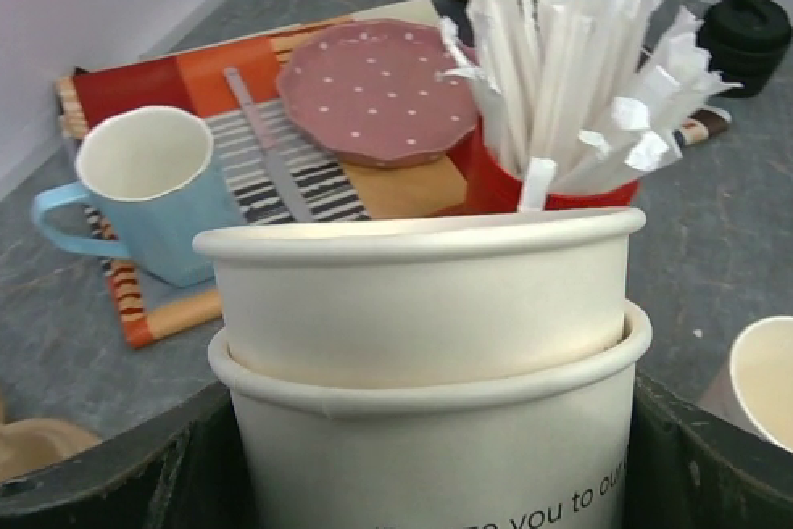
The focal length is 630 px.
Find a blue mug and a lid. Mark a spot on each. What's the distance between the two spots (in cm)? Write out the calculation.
Blue mug: pixel (149, 171), depth ≈ 43.3 cm
Lid: pixel (747, 21), depth ≈ 60.7 cm
Difference across the image ≈ 52.8 cm
Depth difference = 60.7 − 43.3 = 17.4 cm
Straight-line distance = √(difference across the image² + depth difference²) = √(52.8² + 17.4²) = 55.6 cm
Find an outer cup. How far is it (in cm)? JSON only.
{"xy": [442, 521], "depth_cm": 8.7}
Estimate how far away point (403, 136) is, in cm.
56.5
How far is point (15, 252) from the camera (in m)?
0.480
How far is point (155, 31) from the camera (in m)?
0.640
